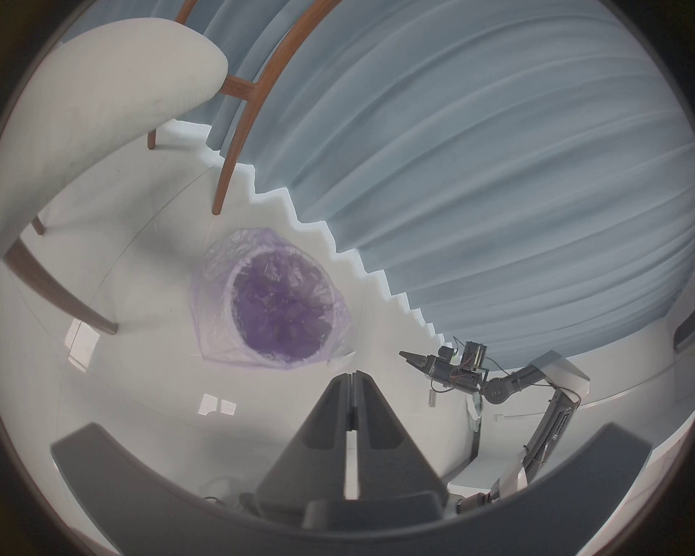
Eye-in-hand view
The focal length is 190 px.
1. The spot at pixel (209, 204) and the spot at pixel (378, 353): which of them is farther from the lens?
The spot at pixel (378, 353) is deeper.
2. depth of the spot at pixel (219, 383)
No need to be exact.
Close to 365mm.
3. Roughly how far is the spot at pixel (285, 175) from the spot at pixel (448, 323) in the actual scene? No need to be exact.
About 1218mm, straight-line.
4. need distance the spot at pixel (209, 204) to the spot at pixel (230, 387)
No need to be exact.
Somewhere around 518mm.
5. Would the spot at pixel (449, 139) be more than 800mm from the camera in this shot?
No
6. how far away is the spot at pixel (230, 387) from the camera in this shot
No need to be exact.
Approximately 379mm.
